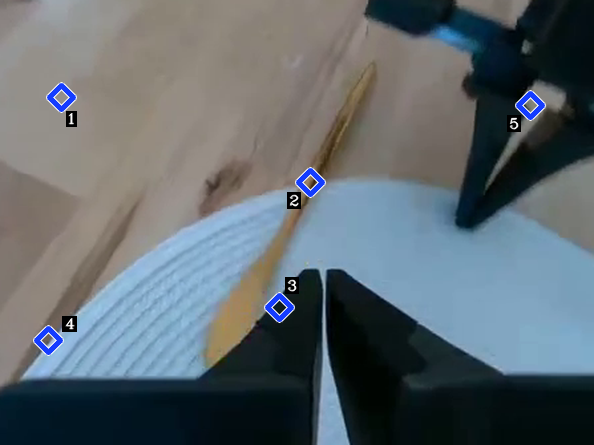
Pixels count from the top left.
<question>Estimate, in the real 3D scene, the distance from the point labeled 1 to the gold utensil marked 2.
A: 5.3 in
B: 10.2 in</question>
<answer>A</answer>
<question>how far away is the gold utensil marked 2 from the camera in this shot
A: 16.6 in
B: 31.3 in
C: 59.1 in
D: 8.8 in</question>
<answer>D</answer>
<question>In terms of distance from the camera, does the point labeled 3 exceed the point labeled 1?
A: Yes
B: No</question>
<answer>B</answer>
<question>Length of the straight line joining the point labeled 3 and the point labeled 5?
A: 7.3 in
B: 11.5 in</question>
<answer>B</answer>
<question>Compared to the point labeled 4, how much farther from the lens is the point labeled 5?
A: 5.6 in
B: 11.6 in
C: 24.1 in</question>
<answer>A</answer>
